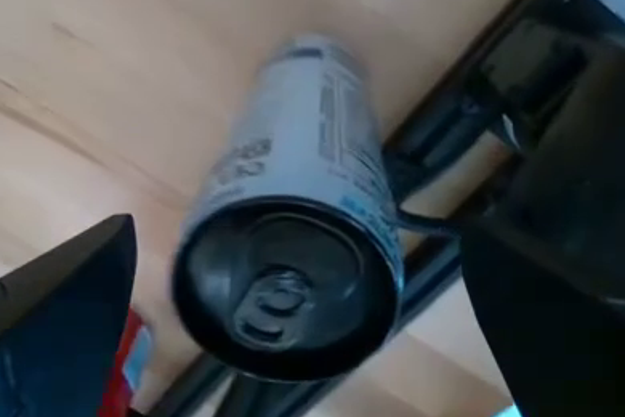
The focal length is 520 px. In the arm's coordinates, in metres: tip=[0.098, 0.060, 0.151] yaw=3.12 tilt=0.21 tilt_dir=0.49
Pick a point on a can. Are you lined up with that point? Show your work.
Can: pixel (286, 281)
Going straight down, the gripper lands at: (309, 223)
Error right in the image ≈ -0.004 m
Error up in the image ≈ -0.013 m
Image right, in the arm's axes = (cos(yaw), sin(yaw)) = (cos(3.12), sin(3.12)) = (-1.000, 0.022)
Image up, in the arm's axes = (-sin(yaw), cos(yaw)) = (-0.022, -1.000)
Move = error right × image right + error up × image up = -0.004 × (-1.000, 0.022) + (-0.013) × (-0.022, -1.000) = (0.004, 0.013) m
New position = tip + move = (0.098, 0.060) + (0.004, 0.013) = (0.102, 0.073) m
Length of the move = √(0.004² + 0.013²) = 0.014 m
Lined up (within 0.02 m)? 0.014 < 0.02, so yes
